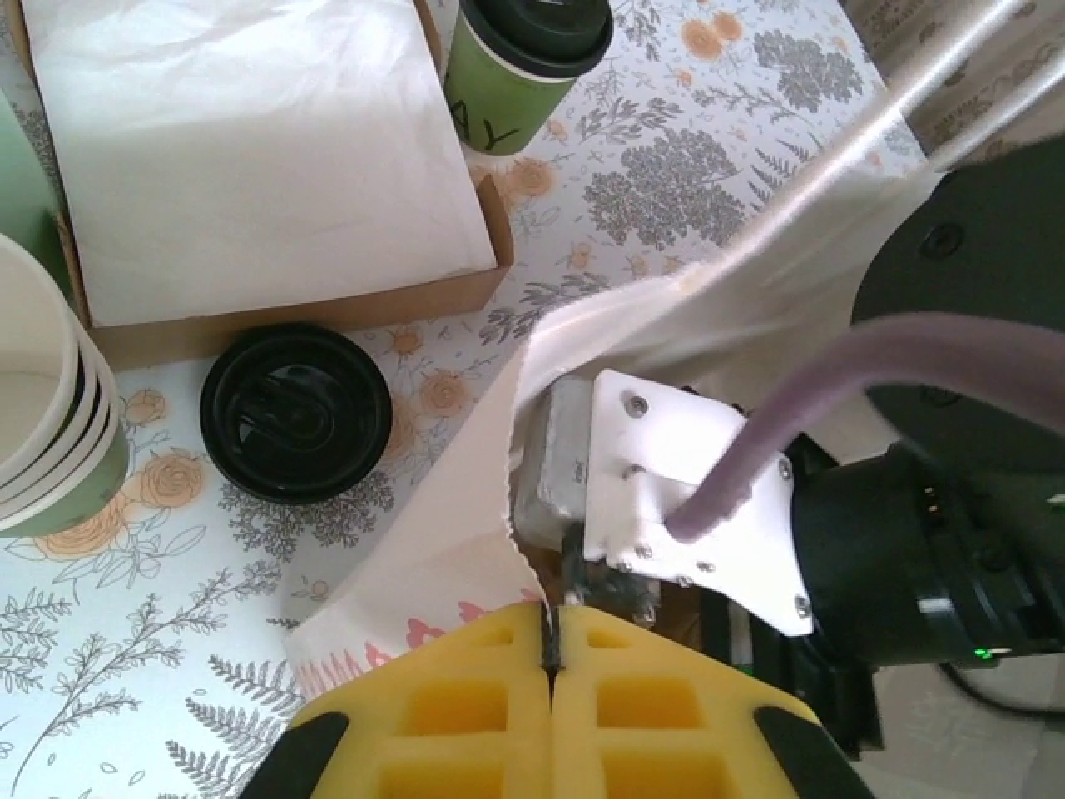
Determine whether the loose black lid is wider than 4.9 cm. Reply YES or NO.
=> YES
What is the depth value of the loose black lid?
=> approximately 33 cm
